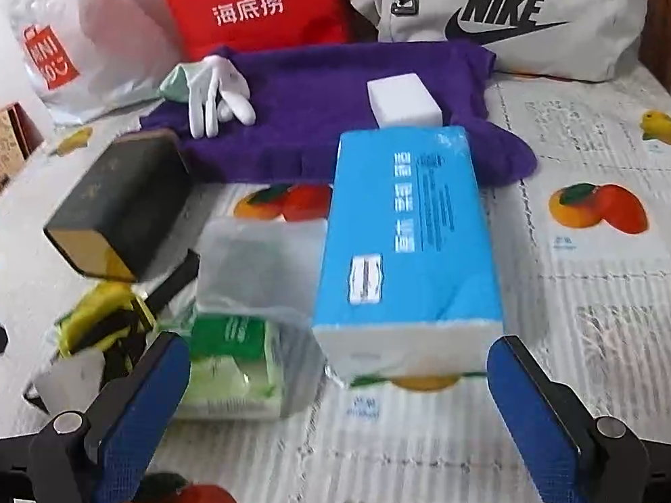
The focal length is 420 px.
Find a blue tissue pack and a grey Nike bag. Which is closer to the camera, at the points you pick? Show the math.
Blue tissue pack: at (410, 301), depth ≈ 18.1 cm
Grey Nike bag: at (557, 2), depth ≈ 35.8 cm
Depths: 18.1 < 35.8
Closer: blue tissue pack
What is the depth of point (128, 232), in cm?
28.0
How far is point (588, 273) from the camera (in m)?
0.233
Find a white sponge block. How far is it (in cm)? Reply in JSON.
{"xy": [402, 100], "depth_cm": 35.0}
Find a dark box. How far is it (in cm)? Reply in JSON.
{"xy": [117, 216], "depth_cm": 27.0}
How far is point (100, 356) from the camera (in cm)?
21.8
